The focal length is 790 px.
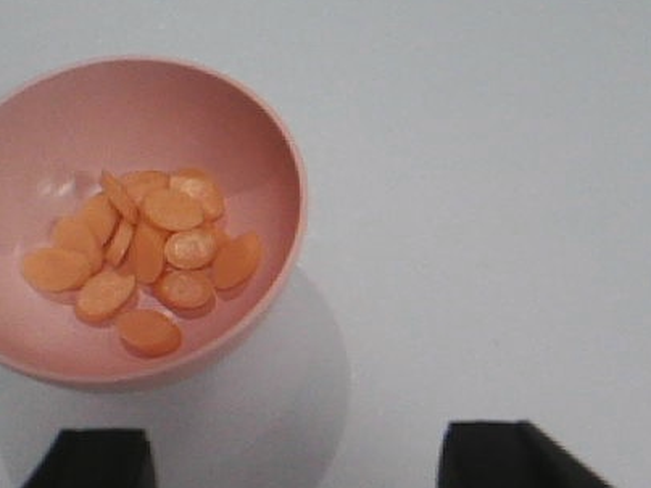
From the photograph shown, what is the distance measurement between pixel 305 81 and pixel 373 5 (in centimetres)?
6.1

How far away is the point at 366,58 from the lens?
0.393 meters

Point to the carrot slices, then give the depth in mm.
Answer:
(152,252), 310 mm

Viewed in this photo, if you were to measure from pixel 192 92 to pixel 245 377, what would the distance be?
0.117 metres

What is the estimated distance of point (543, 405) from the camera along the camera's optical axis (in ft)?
1.000

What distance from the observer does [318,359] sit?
31.1cm

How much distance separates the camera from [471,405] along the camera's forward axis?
304mm

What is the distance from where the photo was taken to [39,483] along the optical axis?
9.5 cm

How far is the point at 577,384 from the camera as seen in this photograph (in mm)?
310

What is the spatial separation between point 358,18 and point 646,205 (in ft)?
0.541

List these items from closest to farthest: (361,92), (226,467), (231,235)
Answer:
(226,467) → (231,235) → (361,92)

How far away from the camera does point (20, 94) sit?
307mm

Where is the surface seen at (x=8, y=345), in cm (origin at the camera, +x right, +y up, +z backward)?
(-11.0, -3.5, -26.9)

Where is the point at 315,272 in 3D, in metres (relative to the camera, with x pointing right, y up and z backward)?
(-0.004, -0.012, -0.331)

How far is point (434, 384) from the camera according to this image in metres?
0.308

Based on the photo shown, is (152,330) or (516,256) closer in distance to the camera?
(152,330)

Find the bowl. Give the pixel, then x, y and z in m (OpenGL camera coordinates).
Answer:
(113, 221), at (-0.087, 0.009, -0.322)

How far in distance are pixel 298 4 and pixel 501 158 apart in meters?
0.135
